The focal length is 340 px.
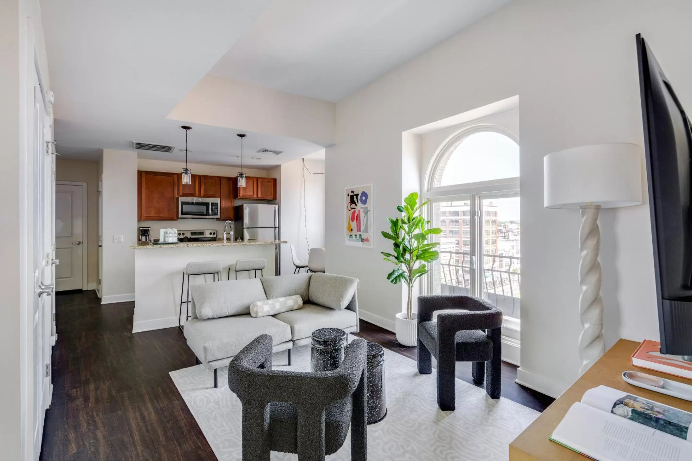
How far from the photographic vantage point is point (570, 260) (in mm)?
2385

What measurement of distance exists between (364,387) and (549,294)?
166 cm

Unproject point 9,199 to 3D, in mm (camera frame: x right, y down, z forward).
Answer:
(-1197, -111, 1215)

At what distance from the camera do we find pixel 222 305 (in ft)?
10.0

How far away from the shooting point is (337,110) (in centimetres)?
485

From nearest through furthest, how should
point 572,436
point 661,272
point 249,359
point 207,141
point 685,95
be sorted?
point 661,272
point 572,436
point 249,359
point 685,95
point 207,141

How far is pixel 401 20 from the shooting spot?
9.58 ft

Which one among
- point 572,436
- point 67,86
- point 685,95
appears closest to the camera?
point 572,436

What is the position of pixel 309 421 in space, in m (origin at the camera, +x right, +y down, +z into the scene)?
(-0.15, 0.76, 1.36)

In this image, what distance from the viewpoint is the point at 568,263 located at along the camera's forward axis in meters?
2.40

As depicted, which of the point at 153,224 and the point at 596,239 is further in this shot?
the point at 153,224

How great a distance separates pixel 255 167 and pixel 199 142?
2.35 m

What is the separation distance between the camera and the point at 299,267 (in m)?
6.19

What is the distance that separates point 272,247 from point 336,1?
325cm

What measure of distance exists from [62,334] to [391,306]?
3.74 meters

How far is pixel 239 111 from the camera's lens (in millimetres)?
4113

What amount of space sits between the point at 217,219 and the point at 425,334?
5603 millimetres

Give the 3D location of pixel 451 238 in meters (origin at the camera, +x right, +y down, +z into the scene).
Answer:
(1.14, 0.09, 3.70)

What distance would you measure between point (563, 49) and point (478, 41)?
794 mm

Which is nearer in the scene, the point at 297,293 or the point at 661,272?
the point at 661,272

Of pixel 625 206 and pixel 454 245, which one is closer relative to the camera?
pixel 625 206

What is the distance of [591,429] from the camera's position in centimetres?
89

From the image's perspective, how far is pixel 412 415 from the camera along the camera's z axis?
2254 mm
